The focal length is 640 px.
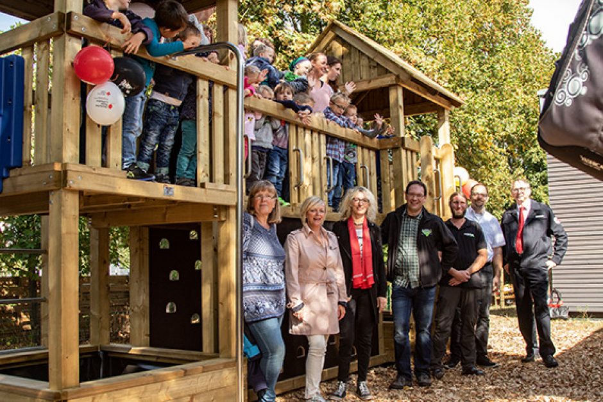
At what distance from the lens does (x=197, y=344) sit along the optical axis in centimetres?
651

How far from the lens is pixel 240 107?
3.98 m

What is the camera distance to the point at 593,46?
97 cm

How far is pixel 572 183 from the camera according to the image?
16.6 m

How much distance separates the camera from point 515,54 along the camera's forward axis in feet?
90.8

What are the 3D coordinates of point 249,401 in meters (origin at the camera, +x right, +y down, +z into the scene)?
(-0.48, 1.84, 5.89)

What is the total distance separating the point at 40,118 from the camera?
14.4ft

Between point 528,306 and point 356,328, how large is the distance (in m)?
2.93

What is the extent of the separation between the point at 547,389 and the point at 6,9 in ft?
21.3

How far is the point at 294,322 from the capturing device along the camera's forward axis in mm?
5770

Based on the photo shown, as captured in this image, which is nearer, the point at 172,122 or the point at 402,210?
the point at 172,122

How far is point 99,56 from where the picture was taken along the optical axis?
414cm

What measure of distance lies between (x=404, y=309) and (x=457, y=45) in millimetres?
15701

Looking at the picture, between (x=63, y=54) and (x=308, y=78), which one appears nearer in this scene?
(x=63, y=54)

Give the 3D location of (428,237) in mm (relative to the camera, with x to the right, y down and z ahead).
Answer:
(1378, 396, 6930)

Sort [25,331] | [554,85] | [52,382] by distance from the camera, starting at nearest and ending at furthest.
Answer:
[554,85] → [52,382] → [25,331]

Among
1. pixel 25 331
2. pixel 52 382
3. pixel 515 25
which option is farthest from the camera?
pixel 515 25

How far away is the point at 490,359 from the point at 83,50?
6661 millimetres

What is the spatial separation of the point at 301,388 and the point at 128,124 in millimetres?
3431

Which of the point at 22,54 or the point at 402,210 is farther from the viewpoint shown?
the point at 402,210

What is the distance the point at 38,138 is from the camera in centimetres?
440

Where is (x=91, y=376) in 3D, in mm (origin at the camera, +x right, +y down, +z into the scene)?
(-2110, 1765, 6430)

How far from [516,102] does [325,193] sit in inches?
701
